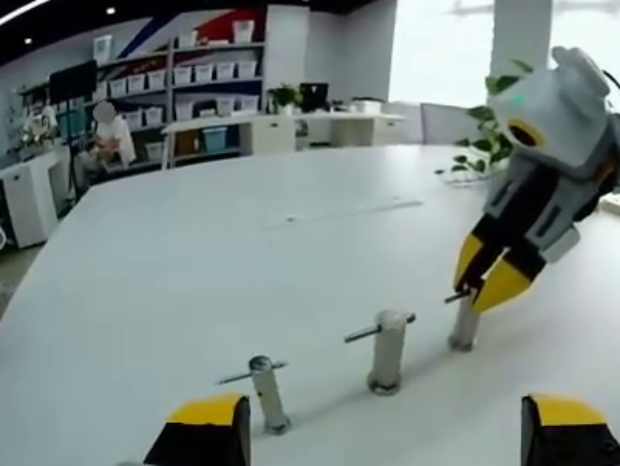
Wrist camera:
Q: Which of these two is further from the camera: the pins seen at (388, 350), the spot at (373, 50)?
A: the spot at (373, 50)
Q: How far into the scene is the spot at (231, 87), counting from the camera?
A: about 461.8cm
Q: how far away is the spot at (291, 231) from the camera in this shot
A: about 48.9cm
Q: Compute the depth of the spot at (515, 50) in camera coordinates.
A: about 217.0cm
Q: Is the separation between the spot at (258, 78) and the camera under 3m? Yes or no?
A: no
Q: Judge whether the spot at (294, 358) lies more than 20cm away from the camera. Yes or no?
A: yes
